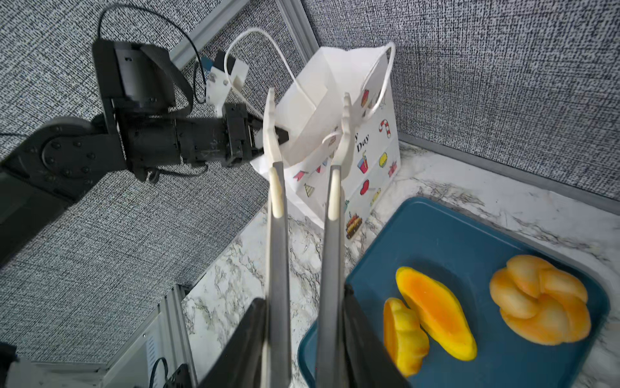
closest to lens, the point at [323, 25] or the knotted roll at [541, 302]: the knotted roll at [541, 302]
the point at [353, 181] depth value: 38.2 centimetres
estimated depth of the point at [463, 305]: 33.1 centimetres
